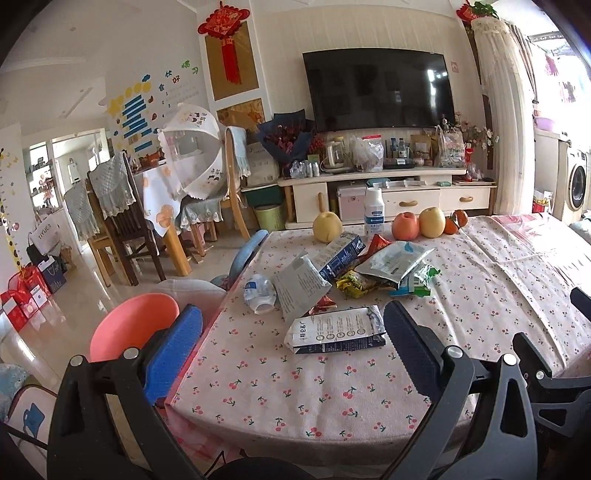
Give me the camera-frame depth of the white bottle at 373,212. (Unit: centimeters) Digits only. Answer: 53
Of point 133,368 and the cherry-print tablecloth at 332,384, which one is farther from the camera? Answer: cherry-print tablecloth at 332,384
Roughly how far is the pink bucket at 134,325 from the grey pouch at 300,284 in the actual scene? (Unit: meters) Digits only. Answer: 0.37
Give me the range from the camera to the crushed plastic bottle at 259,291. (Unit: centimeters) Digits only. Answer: 42
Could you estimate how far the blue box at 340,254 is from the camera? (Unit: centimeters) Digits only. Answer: 42
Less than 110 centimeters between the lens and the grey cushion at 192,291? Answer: yes
